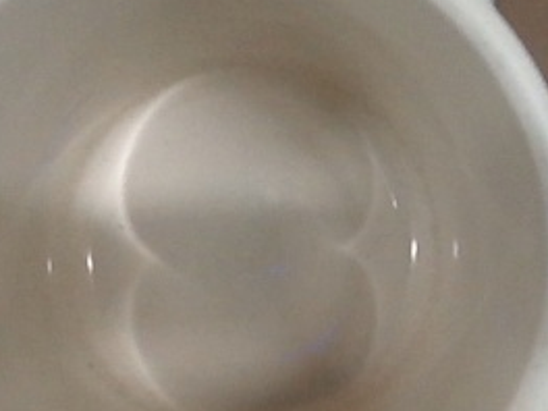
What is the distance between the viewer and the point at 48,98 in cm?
13.4

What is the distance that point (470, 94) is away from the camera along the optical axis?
0.381 feet

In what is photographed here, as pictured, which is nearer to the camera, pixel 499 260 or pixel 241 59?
pixel 499 260

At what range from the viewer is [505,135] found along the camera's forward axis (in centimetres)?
11.0

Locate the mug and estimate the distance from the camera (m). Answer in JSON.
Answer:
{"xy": [218, 256], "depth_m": 0.167}

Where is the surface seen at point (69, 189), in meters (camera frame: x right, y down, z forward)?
(-0.041, -0.003, 0.159)

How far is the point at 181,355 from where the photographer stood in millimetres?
167

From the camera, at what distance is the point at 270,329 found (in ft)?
0.546

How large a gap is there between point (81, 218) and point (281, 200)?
41 mm

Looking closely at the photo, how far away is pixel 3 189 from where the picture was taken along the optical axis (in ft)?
0.439

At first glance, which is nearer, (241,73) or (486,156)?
(486,156)

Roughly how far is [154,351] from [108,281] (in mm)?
18

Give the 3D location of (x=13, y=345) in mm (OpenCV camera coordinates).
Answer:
(-44, 24, 135)

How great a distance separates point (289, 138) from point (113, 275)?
0.152ft

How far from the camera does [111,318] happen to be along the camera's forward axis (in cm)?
16.6

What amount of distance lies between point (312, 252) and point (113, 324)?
4.4 centimetres

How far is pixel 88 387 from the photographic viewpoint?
0.152m
